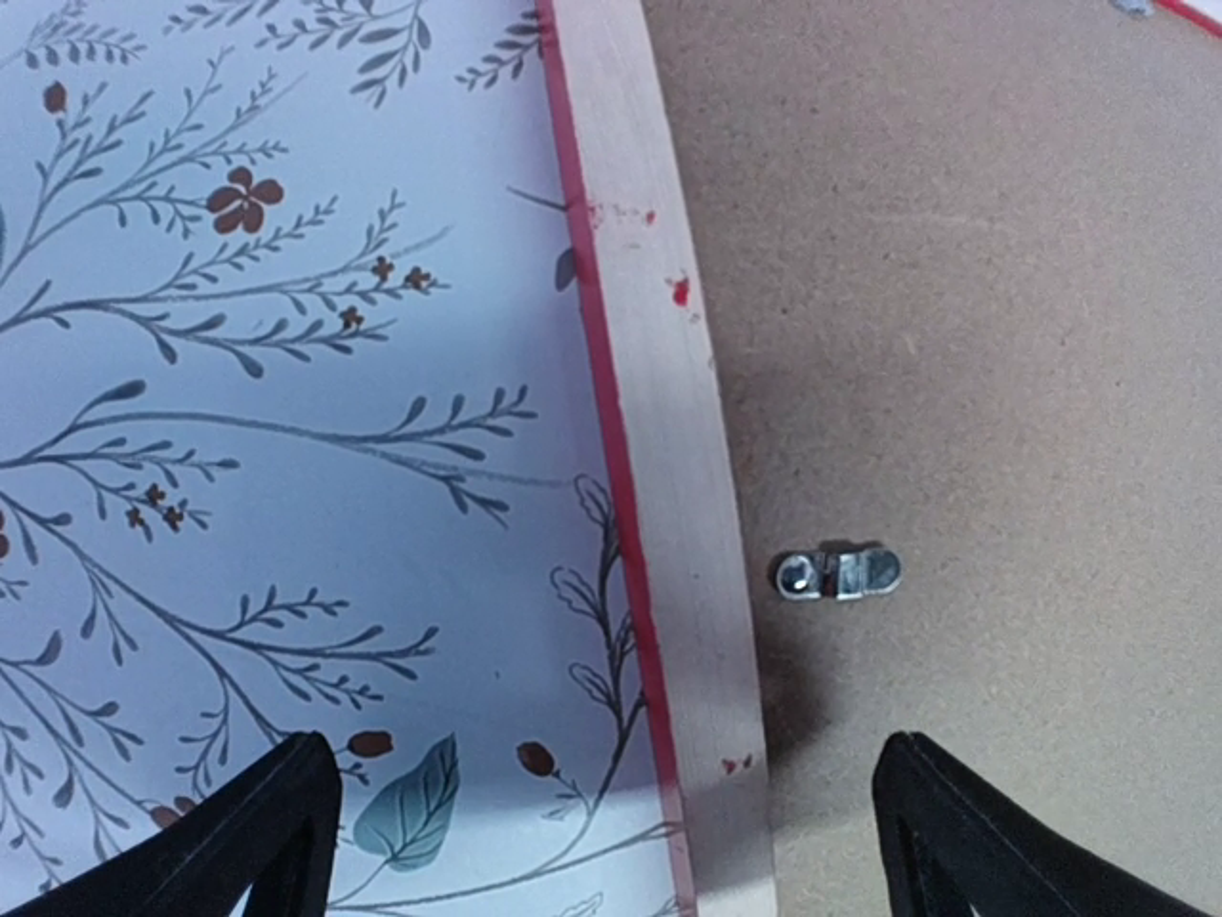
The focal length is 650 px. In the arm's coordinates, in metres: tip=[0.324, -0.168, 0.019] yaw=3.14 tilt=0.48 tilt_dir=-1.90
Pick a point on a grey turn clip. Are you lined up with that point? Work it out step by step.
Grey turn clip: pixel (821, 574)
Where the gripper would land: (591, 732)
Offset right in the image: about 0.040 m
Offset up in the image: about 0.030 m
Image right, in the arm's axes = (cos(yaw), sin(yaw)) = (cos(3.14), sin(3.14)) = (-1.000, 0.002)
Image up, in the arm's axes = (-sin(yaw), cos(yaw)) = (-0.002, -1.000)
Move = offset right * image right + offset up * image up = 0.040 * (-1.000, 0.002) + 0.030 * (-0.002, -1.000) = (-0.040, -0.030) m
Target = tip + move = (0.324, -0.168) + (-0.040, -0.030) = (0.284, -0.198) m
Distance to move = sqrt((-0.040)^2 + (-0.030)^2) = 0.050 m
Lined up (within 0.02 m)? 0.050 >= 0.02, so no
